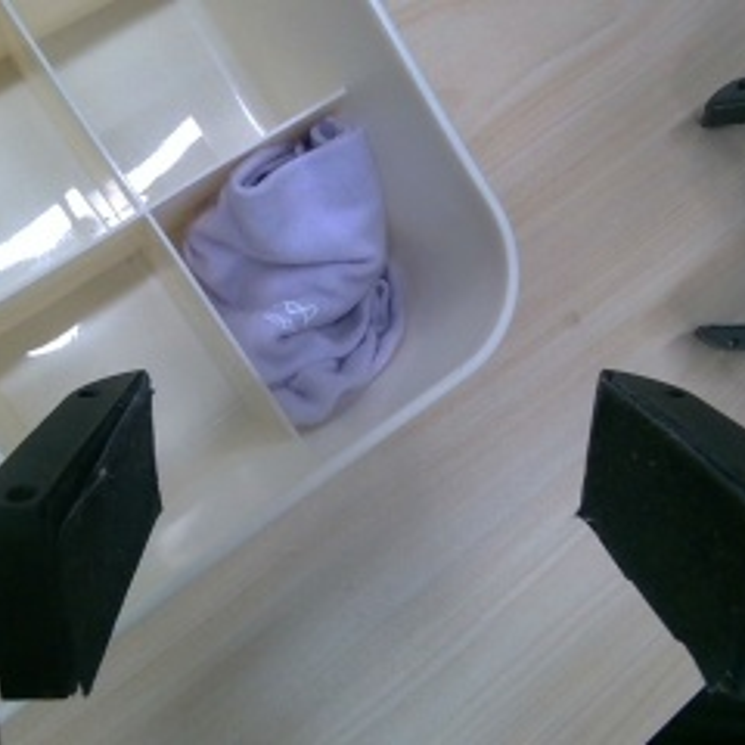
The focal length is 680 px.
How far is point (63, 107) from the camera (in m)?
0.160
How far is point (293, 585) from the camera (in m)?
0.213
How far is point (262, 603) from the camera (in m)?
0.211
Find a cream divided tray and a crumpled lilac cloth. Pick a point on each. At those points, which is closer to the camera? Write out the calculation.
Cream divided tray: pixel (485, 271), depth ~ 15.1 cm
Crumpled lilac cloth: pixel (315, 305), depth ~ 17.2 cm
Comparison: 15.1 < 17.2
Closer: cream divided tray
